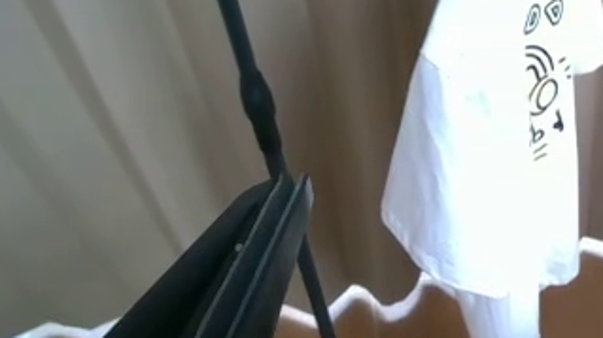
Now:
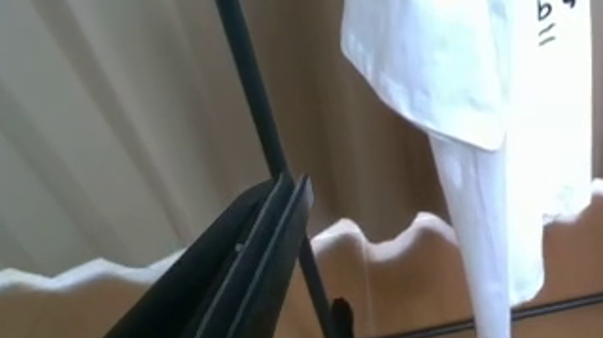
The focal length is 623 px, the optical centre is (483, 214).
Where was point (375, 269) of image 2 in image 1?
[384, 330]
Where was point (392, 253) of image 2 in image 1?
[400, 314]
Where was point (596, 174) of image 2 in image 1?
[583, 235]
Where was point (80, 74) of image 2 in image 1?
[125, 171]
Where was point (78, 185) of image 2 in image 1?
[117, 261]
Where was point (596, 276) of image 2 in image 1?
[585, 336]
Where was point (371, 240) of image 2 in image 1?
[381, 303]
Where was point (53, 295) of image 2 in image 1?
out of view
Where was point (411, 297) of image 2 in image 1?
out of view
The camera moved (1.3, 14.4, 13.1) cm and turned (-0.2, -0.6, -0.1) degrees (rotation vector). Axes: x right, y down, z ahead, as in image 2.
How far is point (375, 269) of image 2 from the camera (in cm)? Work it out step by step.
Same point in image 1: (384, 330)
Lens distortion: small
Corrected for the turn = (384, 330) rotated by (0.2, 0.6, 0.1) degrees = (391, 327)
Disparity in y = 327 - 269 = 58 px
Pixels from centre = 327 - 214 = 113 px
Depth = (focal length * move down - pixels from centre * move ahead) / disparity = (623 * 14.4 - 113 * 13.1) / 58 = (8971.2 - 1480.3) / 58 = 7490.9 / 58 = 129.2 cm
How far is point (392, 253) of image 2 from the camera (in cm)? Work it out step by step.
Same point in image 1: (400, 314)
Lens distortion: small
Corrected for the turn = (400, 314) rotated by (0.2, 0.6, 0.1) degrees = (407, 311)
Disparity in y = 311 - 253 = 58 px
Pixels from centre = 311 - 214 = 97 px
Depth = (focal length * move down - pixels from centre * move ahead) / disparity = (623 * 14.4 - 97 * 13.1) / 58 = (8971.2 - 1270.7) / 58 = 7700.5 / 58 = 132.8 cm
